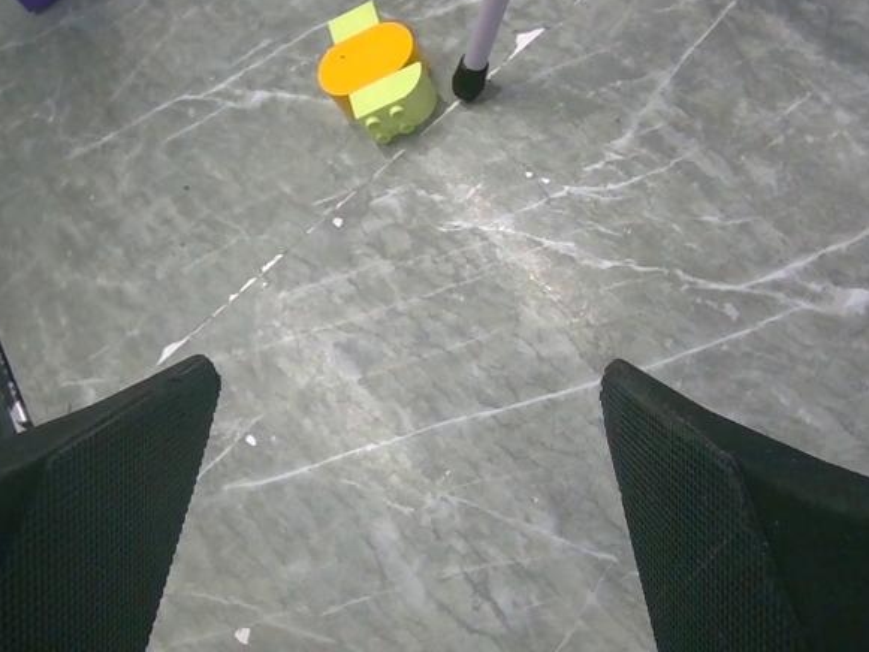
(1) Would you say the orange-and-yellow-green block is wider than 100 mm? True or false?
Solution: false
